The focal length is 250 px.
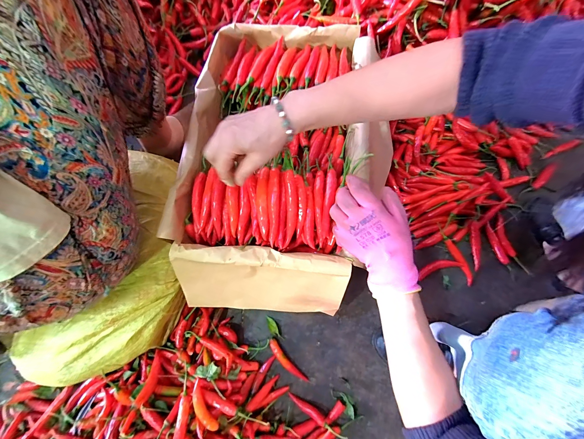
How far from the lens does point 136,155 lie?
52.2 cm

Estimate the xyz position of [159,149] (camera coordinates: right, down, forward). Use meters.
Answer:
(-0.305, -0.160, 0.566)

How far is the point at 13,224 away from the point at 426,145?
29.81 inches

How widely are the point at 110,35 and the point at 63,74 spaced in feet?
0.285

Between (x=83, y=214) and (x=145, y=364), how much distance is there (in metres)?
0.381

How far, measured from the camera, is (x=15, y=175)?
260 millimetres

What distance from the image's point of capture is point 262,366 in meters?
0.530

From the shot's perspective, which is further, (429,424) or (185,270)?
(185,270)

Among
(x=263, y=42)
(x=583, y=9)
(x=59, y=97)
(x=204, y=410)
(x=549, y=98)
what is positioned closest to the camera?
(x=549, y=98)

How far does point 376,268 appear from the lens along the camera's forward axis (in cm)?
33.7

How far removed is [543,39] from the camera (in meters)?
0.207

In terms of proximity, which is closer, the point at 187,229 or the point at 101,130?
the point at 101,130

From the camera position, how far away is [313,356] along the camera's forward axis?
1.789 feet

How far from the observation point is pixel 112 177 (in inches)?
12.66

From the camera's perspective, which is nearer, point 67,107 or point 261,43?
point 67,107

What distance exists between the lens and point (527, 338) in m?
0.199

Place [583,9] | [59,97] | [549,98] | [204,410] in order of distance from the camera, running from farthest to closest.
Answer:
1. [583,9]
2. [204,410]
3. [59,97]
4. [549,98]

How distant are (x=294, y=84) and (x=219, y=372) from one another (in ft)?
1.893

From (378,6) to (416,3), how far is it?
0.287 feet

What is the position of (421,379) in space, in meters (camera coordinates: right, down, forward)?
(0.150, 0.185, 0.286)

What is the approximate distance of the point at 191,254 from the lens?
1.273ft

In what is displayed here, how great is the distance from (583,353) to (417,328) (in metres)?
0.147

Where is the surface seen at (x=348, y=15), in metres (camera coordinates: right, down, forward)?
(0.138, -0.494, 0.599)
